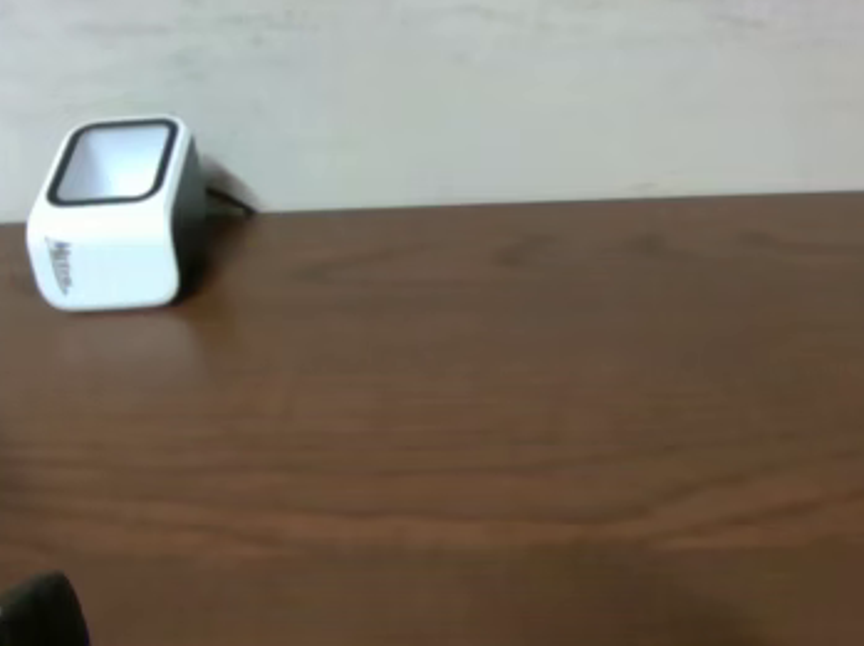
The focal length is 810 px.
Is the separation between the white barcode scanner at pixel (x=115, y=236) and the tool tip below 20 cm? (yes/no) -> No
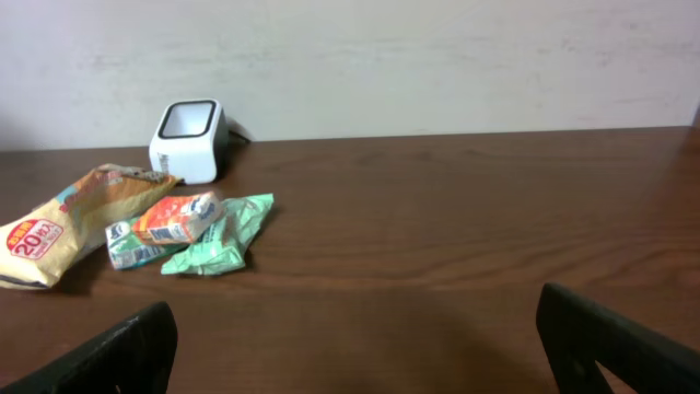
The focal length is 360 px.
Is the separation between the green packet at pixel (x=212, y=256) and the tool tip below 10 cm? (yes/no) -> No
